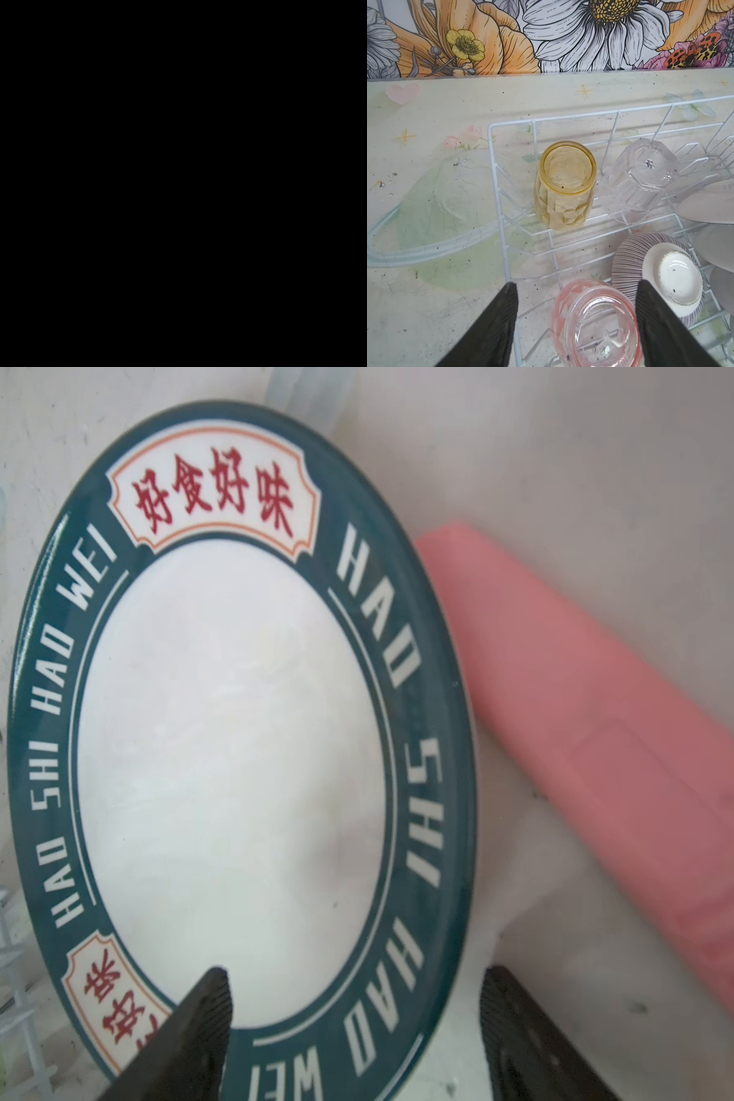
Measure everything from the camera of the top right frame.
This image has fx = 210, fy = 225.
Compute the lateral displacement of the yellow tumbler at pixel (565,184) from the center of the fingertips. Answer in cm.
left by 1.1
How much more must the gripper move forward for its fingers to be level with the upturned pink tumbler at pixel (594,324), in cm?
3.4
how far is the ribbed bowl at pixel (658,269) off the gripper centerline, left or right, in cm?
right by 8.5
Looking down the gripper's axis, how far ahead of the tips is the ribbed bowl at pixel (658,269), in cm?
9.0
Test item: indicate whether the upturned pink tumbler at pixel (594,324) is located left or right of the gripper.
right
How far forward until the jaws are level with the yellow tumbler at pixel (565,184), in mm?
122
